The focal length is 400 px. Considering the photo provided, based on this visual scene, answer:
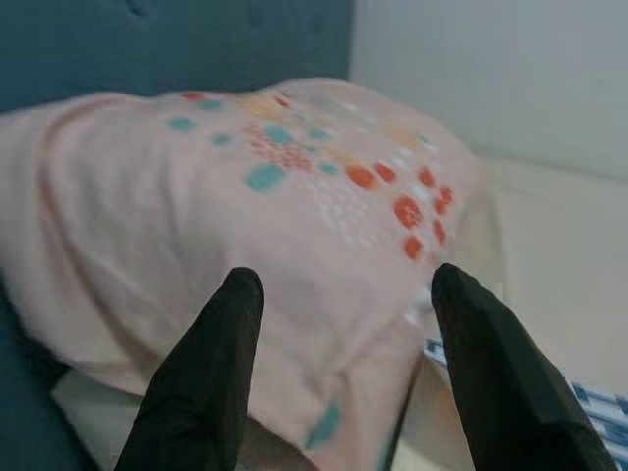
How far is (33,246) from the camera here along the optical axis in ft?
0.92

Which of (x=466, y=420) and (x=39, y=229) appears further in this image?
(x=39, y=229)

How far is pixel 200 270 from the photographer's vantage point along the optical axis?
10.56 inches

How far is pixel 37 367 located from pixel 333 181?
30.9 cm

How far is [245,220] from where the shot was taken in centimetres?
27.6

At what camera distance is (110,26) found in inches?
14.18

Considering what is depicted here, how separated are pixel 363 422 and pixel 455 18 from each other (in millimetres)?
865

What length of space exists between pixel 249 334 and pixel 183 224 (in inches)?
8.08

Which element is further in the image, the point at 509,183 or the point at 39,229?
the point at 509,183

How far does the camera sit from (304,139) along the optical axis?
369 millimetres

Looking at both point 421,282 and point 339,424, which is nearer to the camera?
point 339,424

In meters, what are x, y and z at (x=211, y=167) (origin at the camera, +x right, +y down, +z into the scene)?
(-0.080, -0.049, 0.300)

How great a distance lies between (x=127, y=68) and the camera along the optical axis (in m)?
0.38

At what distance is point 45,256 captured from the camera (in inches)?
11.13

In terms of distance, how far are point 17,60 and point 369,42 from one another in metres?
0.77

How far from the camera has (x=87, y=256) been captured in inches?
11.18

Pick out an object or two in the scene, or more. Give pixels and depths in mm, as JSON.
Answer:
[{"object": "blue headboard", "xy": [148, 44], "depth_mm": 402}]

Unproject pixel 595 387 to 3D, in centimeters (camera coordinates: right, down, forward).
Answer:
(22.7, 12.7, 33.0)
